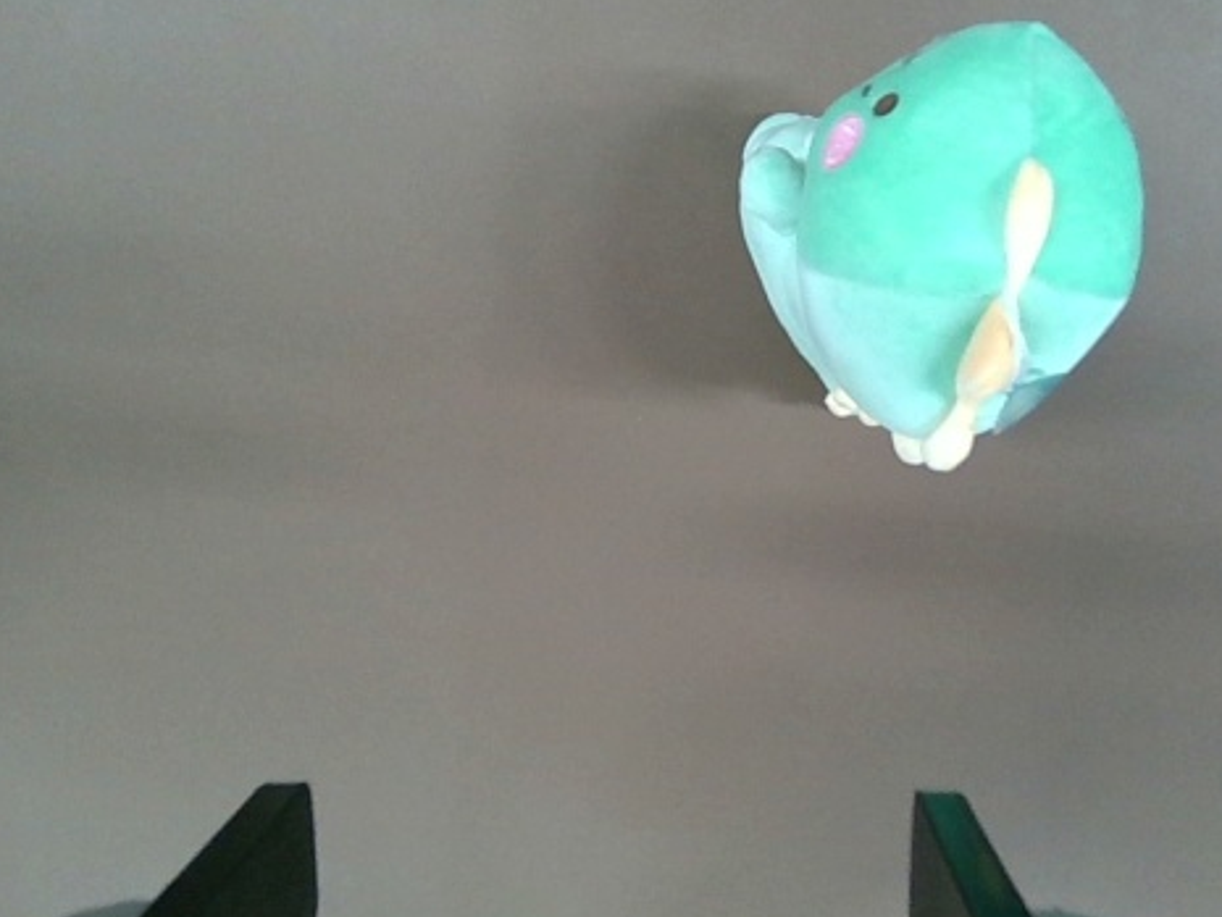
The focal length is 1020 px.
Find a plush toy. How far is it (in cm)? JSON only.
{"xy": [942, 224], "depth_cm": 28.0}
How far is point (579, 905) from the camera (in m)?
0.576
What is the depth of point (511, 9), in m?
0.422
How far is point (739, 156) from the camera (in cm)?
44.3
